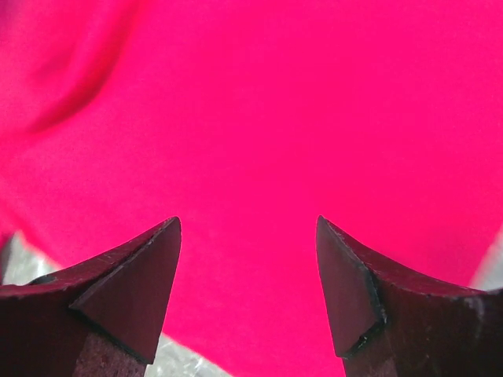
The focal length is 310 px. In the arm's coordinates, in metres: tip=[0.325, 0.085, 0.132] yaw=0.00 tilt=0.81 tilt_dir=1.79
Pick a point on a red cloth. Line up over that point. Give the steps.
Red cloth: pixel (247, 119)
Where the gripper would land: (283, 197)
Offset right in the image ≈ -0.032 m
Offset up in the image ≈ 0.066 m
Image right, in the arm's axes = (cos(yaw), sin(yaw)) = (cos(0.00), sin(0.00)) = (1.000, 0.000)
Image up, in the arm's axes = (-sin(yaw), cos(yaw)) = (0.000, 1.000)
Move = offset right * image right + offset up * image up = -0.032 * (1.000, 0.000) + 0.066 * (0.000, 1.000) = (-0.032, 0.066) m
Goal = tip + move = (0.325, 0.085) + (-0.032, 0.066) = (0.293, 0.151) m
Distance to move = sqrt((-0.032)^2 + 0.066^2) = 0.073 m
Lined up already (within 0.02 m)? 0.073 >= 0.02, so no
